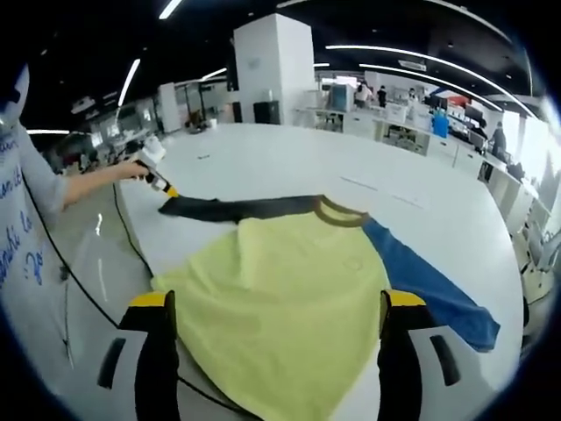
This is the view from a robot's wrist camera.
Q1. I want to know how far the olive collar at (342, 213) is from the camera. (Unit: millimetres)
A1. 411 millimetres

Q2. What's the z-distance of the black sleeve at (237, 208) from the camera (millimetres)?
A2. 456 millimetres

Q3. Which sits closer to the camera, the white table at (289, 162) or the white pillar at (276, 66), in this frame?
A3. the white table

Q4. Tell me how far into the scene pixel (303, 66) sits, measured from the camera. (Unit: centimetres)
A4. 247.5 centimetres

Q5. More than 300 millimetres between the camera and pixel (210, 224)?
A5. yes

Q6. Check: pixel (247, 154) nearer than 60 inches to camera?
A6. yes

